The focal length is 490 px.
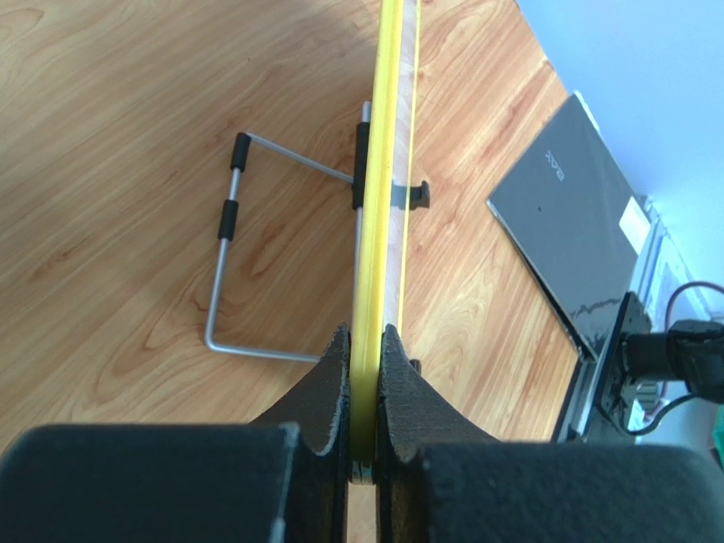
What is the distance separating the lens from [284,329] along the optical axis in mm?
346

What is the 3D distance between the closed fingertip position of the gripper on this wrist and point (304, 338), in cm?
21.2

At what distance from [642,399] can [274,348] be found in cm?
54.1

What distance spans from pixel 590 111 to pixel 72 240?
2.257 ft

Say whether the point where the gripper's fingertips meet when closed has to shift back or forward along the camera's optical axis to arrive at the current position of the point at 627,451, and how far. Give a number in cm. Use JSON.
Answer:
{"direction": "back", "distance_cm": 11.6}

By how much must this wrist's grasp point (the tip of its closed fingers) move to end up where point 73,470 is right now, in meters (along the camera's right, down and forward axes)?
(-0.020, -0.007, -0.116)

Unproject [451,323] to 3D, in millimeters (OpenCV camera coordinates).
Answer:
(83, 49, 455)

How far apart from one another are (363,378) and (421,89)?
441 millimetres

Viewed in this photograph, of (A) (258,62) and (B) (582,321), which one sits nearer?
(A) (258,62)

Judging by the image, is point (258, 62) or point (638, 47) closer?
point (258, 62)

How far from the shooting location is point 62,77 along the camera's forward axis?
28.7 cm

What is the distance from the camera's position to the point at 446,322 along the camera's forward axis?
452 mm

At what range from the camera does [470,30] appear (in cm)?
56.6

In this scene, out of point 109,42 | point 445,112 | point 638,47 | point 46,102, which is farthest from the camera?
point 638,47

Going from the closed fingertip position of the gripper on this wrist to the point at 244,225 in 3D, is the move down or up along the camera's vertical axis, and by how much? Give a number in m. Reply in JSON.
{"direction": "up", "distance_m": 0.052}

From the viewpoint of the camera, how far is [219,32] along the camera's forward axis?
14.09 inches

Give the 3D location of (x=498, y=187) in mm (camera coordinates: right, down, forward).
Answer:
(151, -92, 538)

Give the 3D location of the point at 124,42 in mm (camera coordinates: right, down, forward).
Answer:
(-152, -147, 314)

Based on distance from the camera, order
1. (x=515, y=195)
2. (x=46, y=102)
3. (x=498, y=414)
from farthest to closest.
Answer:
(x=515, y=195) > (x=498, y=414) > (x=46, y=102)

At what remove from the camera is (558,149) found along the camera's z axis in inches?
24.84

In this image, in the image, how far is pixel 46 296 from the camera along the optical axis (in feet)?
0.861

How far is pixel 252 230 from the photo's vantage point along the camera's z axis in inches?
13.58

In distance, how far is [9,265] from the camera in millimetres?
255

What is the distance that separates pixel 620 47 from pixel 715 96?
0.441 feet

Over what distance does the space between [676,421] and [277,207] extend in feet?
2.292

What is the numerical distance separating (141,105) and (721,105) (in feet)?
2.229

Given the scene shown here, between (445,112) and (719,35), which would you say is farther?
(719,35)
